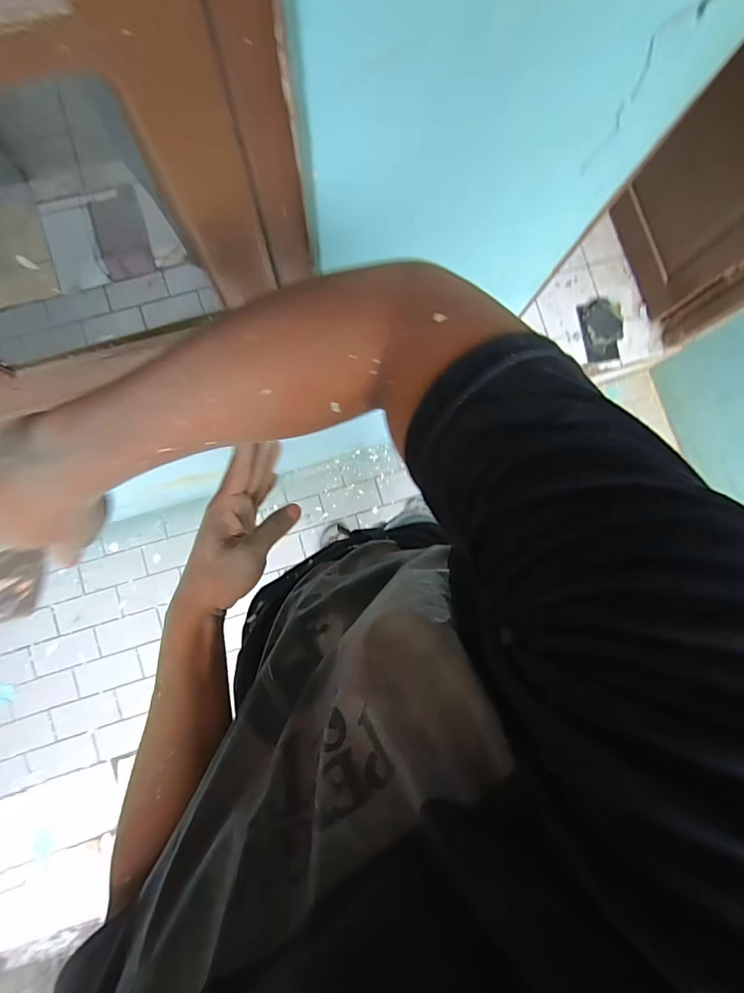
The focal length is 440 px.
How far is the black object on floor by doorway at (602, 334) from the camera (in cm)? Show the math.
Edges: (599, 296), (599, 364)
Physical size ≈ 21.5 cm
Apparent size = 364 - 296 = 68 px
Distance = focal length × physical size / apparent size = 440 × 21.5 / 68 = 139.1 cm
